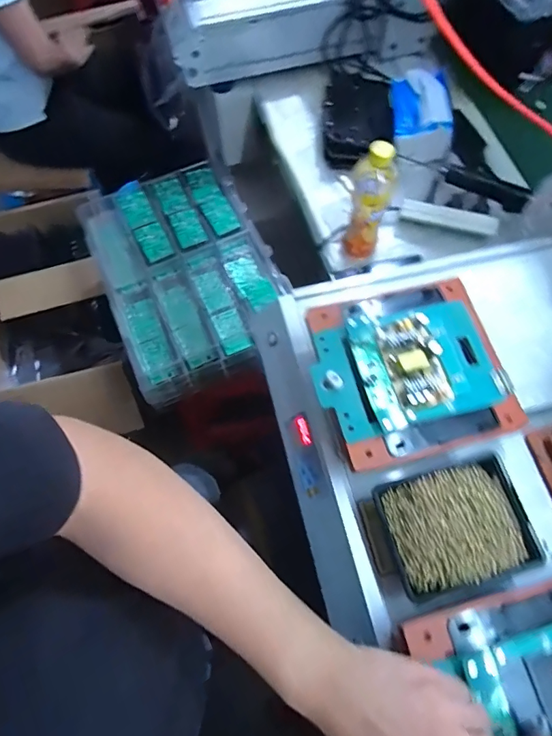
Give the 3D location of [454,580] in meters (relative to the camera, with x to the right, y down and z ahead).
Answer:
(0.177, 0.210, 0.443)

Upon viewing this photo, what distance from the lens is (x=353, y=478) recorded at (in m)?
0.53

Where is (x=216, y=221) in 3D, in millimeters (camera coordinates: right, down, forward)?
(-138, -338, 1037)

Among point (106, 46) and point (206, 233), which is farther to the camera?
point (106, 46)

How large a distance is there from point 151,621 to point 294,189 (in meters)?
0.77

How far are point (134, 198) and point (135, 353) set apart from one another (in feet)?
1.38

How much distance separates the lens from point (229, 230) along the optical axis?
3.384ft

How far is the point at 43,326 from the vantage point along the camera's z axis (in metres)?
1.39

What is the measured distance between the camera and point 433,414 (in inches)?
18.94

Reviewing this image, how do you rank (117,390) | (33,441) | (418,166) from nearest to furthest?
(33,441) → (418,166) → (117,390)

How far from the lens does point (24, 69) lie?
108.3cm

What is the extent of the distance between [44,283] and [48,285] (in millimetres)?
12

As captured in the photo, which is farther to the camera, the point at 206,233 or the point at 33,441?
the point at 206,233

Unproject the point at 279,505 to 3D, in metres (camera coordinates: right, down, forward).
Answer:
(0.009, 0.420, 1.369)

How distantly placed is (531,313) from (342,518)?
364mm

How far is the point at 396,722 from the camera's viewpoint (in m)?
0.33

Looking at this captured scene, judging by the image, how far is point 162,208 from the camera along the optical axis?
104.7cm

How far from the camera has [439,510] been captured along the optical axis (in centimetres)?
46.1

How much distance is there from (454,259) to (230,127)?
2.274ft

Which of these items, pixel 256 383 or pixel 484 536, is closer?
pixel 484 536

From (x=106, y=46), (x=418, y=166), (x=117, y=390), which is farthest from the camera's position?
(x=106, y=46)

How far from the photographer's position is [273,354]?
0.61 meters

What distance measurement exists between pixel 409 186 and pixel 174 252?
532mm
